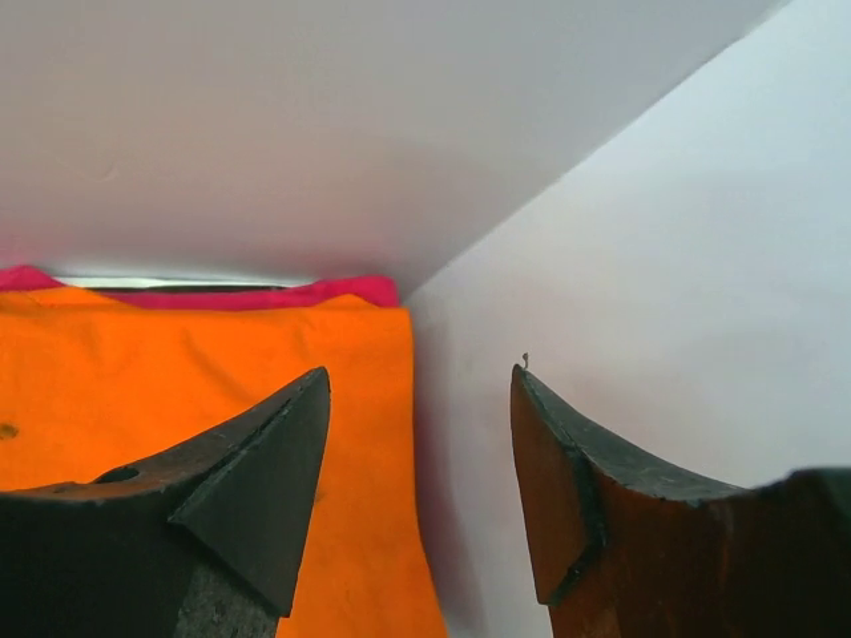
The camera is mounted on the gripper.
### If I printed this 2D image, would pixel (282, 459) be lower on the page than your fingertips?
yes

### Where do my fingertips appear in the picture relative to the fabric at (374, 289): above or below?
below

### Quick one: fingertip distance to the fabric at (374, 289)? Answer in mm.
around 151 millimetres

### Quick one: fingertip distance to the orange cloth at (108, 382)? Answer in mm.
around 159 millimetres

